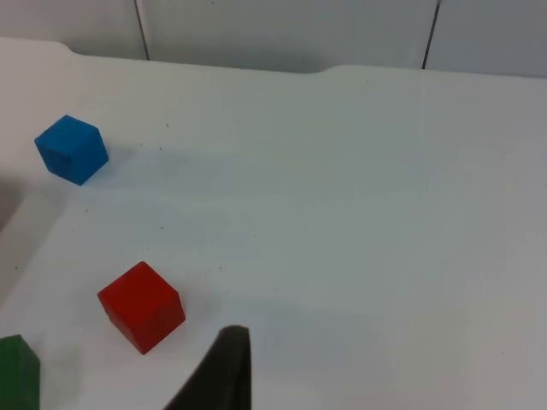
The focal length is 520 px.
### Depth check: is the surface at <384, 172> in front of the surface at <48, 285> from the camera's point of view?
nope

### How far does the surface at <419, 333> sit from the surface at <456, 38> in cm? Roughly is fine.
42 cm

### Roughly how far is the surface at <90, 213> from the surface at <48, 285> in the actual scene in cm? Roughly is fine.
9 cm

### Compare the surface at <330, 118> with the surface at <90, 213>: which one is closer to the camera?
the surface at <90, 213>

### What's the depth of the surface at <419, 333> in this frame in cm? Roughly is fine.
47 cm

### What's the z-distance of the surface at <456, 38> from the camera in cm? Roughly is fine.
68 cm

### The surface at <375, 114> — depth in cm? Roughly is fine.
66 cm

